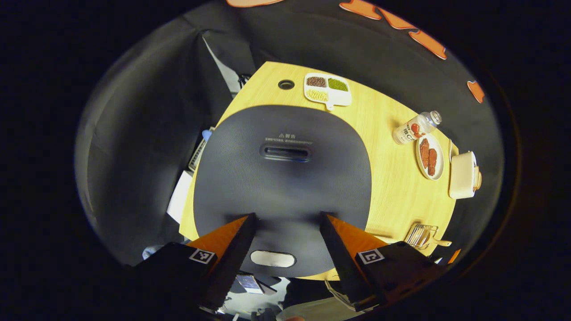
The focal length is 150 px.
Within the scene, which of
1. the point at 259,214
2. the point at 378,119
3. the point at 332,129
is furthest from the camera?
the point at 378,119

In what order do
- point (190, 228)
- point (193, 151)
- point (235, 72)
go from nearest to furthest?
point (190, 228), point (235, 72), point (193, 151)

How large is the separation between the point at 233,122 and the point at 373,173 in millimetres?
354

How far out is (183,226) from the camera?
27.8 cm

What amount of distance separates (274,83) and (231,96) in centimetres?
78.9

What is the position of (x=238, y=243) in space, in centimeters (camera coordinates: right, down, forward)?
(-3.7, 7.3, 9.2)

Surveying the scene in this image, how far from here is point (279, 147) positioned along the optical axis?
0.15m

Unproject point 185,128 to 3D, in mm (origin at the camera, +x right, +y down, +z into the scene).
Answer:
(-612, -234, 697)

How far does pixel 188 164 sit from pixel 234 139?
995 millimetres

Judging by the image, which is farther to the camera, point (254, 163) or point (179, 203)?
point (179, 203)

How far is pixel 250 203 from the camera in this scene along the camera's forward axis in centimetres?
13.6

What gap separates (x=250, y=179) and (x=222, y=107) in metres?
1.10

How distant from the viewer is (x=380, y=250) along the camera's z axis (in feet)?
0.20

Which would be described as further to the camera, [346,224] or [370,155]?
[370,155]

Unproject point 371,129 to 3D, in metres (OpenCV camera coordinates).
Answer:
(0.259, -0.110, 0.365)

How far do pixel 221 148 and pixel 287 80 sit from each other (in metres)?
0.41

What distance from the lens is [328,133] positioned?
6.06 inches

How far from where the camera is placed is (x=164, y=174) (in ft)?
2.03

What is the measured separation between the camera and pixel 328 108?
371 millimetres

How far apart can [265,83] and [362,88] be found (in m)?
0.36

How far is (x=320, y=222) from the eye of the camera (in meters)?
0.13

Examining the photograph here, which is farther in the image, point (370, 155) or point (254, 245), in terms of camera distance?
point (370, 155)

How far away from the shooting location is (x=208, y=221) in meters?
0.13
